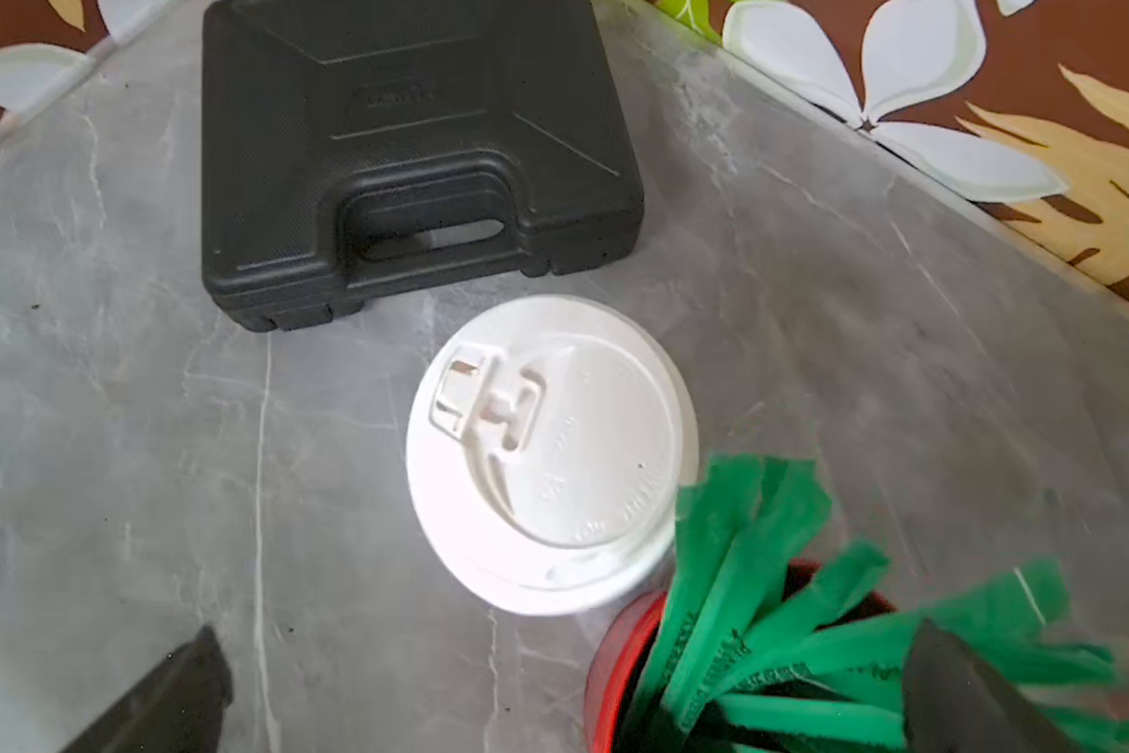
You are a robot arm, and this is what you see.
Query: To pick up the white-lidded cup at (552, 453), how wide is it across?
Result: I'd estimate 0.085 m.
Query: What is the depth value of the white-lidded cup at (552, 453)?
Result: 0.213 m.
